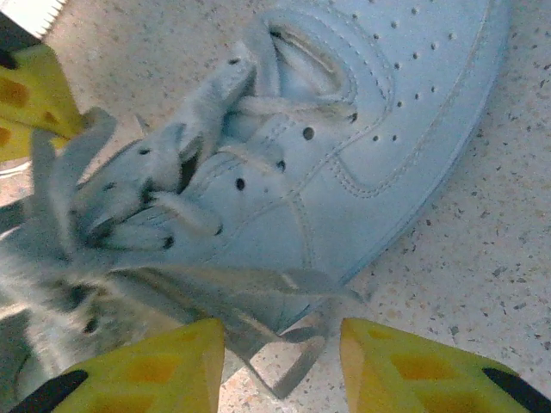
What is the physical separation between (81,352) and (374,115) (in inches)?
4.11

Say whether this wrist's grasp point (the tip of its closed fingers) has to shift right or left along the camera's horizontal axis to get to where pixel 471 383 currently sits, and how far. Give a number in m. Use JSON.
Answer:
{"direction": "right", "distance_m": 0.033}

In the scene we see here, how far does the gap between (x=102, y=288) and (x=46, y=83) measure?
0.343ft

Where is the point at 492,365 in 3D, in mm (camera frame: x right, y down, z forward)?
(42, 30, 64)

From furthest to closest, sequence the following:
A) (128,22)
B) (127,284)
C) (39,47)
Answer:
(128,22) > (39,47) > (127,284)

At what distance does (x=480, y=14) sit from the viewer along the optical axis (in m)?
0.108

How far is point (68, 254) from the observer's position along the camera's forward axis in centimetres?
7.4

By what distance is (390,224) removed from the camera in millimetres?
123

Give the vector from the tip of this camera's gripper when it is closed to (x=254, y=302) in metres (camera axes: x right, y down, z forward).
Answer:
(-0.009, -0.005, 0.014)

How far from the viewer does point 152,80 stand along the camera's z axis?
197mm

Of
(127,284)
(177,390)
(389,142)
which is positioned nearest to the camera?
(177,390)

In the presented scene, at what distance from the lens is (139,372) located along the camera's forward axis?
0.238 ft

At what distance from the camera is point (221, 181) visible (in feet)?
0.313

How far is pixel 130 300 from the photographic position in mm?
82

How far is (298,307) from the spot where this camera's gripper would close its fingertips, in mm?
22

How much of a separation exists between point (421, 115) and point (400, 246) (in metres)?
0.066

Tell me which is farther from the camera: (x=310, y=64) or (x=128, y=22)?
(x=128, y=22)

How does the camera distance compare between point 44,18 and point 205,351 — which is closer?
point 205,351

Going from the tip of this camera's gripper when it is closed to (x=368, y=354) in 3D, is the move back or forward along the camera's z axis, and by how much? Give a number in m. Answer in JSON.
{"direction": "back", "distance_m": 0.024}

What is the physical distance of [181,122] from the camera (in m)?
0.096

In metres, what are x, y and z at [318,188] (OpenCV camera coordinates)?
(0.013, -0.007, 0.109)

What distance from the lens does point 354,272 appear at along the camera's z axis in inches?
4.81

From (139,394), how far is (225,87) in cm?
7.9

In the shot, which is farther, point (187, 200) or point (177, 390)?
point (187, 200)

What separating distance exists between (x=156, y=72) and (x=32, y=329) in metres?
0.161

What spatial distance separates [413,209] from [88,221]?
0.342 ft

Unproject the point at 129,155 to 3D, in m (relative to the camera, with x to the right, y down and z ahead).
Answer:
(-0.042, -0.016, 0.097)
